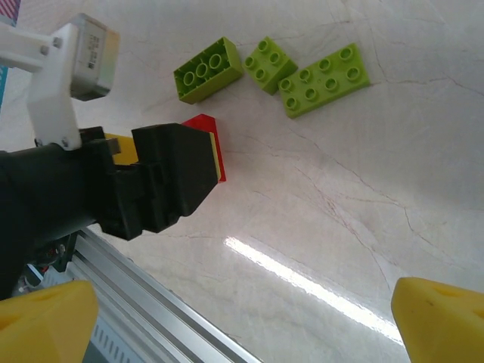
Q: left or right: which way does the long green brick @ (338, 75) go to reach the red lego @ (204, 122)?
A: left
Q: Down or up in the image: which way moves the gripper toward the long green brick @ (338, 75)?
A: up
